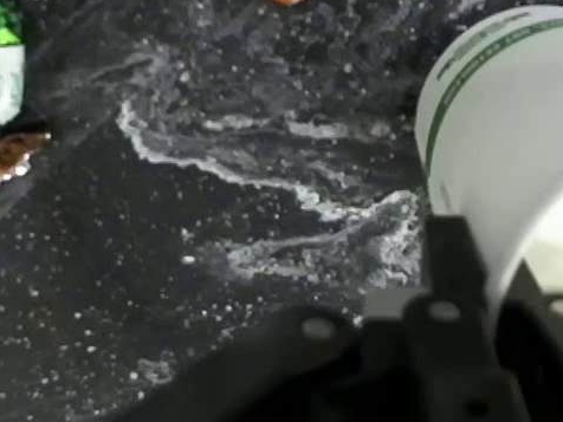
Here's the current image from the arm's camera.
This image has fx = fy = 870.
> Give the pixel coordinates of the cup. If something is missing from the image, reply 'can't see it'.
(552, 93)
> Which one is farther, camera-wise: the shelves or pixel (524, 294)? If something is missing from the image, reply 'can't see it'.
can't see it
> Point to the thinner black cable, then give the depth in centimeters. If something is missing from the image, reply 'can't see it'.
can't see it
